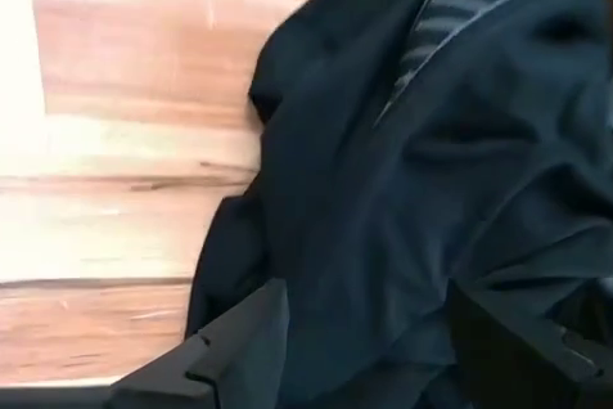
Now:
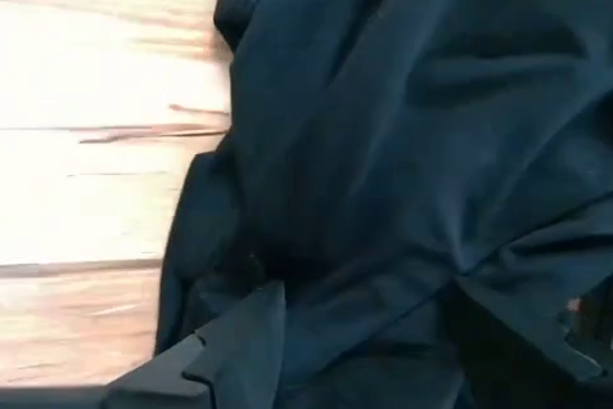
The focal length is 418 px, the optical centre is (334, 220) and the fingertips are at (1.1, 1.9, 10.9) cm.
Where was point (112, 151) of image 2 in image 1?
[155, 196]
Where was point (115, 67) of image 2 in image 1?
[159, 134]
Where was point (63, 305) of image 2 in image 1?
[111, 310]
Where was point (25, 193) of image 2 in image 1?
[86, 227]
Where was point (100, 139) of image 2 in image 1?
[146, 188]
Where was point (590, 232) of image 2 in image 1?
[535, 274]
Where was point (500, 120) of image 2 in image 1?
[472, 187]
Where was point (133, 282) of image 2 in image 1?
[164, 294]
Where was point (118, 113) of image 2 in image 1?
[160, 169]
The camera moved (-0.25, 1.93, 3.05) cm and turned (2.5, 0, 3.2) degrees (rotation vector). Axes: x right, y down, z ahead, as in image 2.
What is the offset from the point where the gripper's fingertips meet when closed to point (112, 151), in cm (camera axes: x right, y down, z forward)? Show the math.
Same point in image 1: (155, 196)
Lens distortion: small
Without the rotation = (155, 196) rotated by (-2.5, 0, -3.2) degrees = (155, 224)
Shift in y = 224 - 151 = 73 px
Pixels from centre = 224 - 220 = 4 px
Depth = (focal length · move down - pixels from centre · move ahead) / shift = (418 · 1.93 - 4 · 3.05) / 73 = (806.74 - 12.2) / 73 = 794.54 / 73 = 10.9 cm
Right of the camera = (x - centre x) · depth / focal length = (112 - 334) · 10.9 / 418 = -5.8 cm
Down from the camera = (y - centre y) · depth / focal length = (151 - 220) · 10.9 / 418 = -1.8 cm
From the fingertips = (right, down, depth) - fingertips = (-5.8, -1.8, 10.9) - (1.1, 1.9, 10.9) = (-6.9, -3.7, 0.0) cm
Between the fingers? no
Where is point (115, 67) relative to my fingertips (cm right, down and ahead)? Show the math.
Same point in image 1: (159, 134)
Lens distortion: small
Without the rotation = (159, 134) rotated by (-2.5, 0, -3.2) degrees = (156, 163)
Shift in y = 163 - 67 = 96 px
Pixels from centre = 163 - 220 = -57 px
Depth = (focal length · move down - pixels from centre · move ahead) / shift = (418 · 1.93 - (-57) · 3.05) / 96 = (806.74 - (-173.85)) / 96 = 980.59 / 96 = 10.2 cm
Right of the camera = (x - centre x) · depth / focal length = (115 - 334) · 10.2 / 418 = -5.3 cm
Down from the camera = (y - centre y) · depth / focal length = (67 - 220) · 10.2 / 418 = -3.7 cm
From the fingertips = (right, down, depth) - fingertips = (-5.3, -3.7, 10.2) - (1.1, 1.9, 10.9) = (-6.4, -5.6, -0.7) cm
Between the fingers? no
